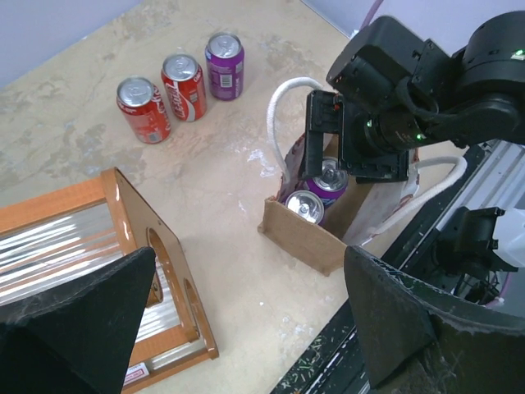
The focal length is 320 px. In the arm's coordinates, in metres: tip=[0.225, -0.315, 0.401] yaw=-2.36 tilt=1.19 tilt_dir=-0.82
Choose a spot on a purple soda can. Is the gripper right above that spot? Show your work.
Purple soda can: pixel (225, 51)
Where the gripper would land: (241, 300)
Error right in the picture ≈ -0.035 m
Error up in the picture ≈ 0.372 m
Picture right, in the arm's axes = (cos(yaw), sin(yaw)) = (cos(-2.36), sin(-2.36)) = (-0.710, -0.704)
Picture up, in the arm's axes = (-sin(yaw), cos(yaw)) = (0.704, -0.710)
Move = error right · picture right + error up · picture up = -0.035 · (-0.710, -0.704) + 0.372 · (0.704, -0.710) = (0.287, -0.239) m
Goal = tip + move = (0.225, -0.315) + (0.287, -0.239) = (0.512, -0.554) m
Distance to move = √(0.287² + (-0.239)²) = 0.373 m
Lined up (within 0.02 m)? 0.373 ≥ 0.02, so no
